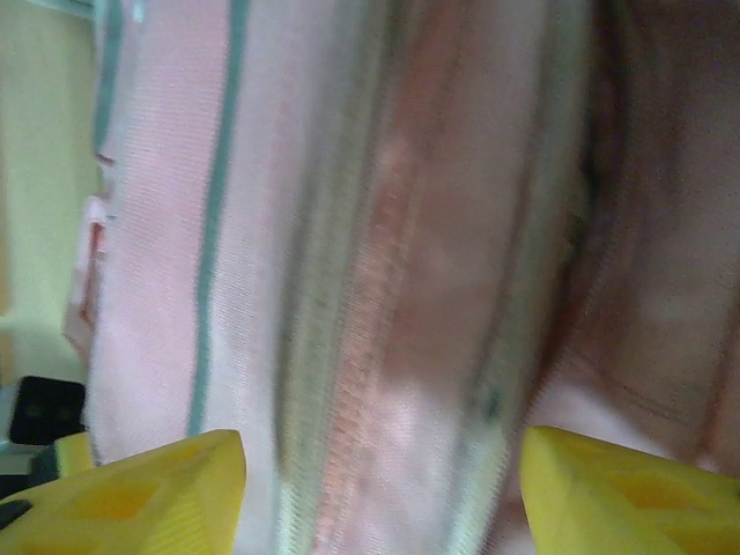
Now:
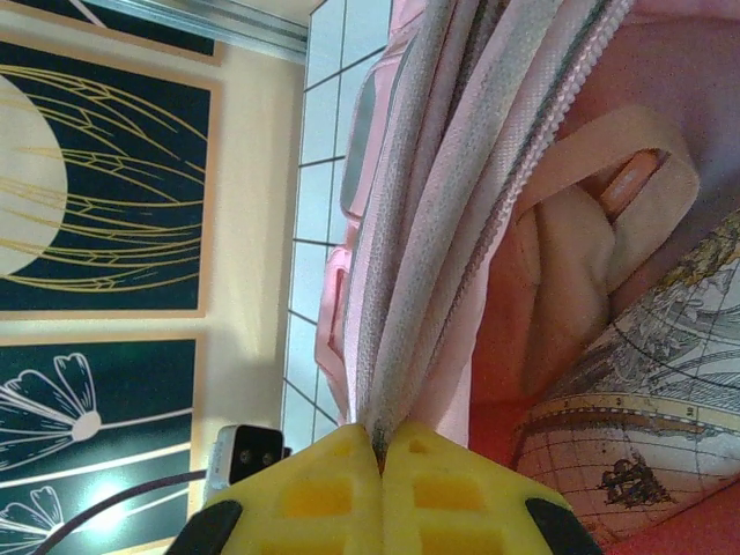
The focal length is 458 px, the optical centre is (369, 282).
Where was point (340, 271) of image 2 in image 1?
[96, 225]
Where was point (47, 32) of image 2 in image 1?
out of view
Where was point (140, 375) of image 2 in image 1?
out of view
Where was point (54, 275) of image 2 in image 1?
out of view
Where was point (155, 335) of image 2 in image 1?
out of view
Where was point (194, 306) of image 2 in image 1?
out of view
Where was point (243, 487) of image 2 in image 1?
on the gripper
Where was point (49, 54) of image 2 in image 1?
out of view
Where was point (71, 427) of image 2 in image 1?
out of view
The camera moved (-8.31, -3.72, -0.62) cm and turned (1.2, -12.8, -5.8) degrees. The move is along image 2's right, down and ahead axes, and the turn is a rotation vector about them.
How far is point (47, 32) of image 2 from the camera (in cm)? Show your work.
Same point in image 1: out of view, so can't triangulate
Depth by eye ~ 52.5 cm
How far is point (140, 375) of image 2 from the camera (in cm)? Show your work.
Same point in image 1: out of view, so can't triangulate
Depth by eye ~ 62.9 cm
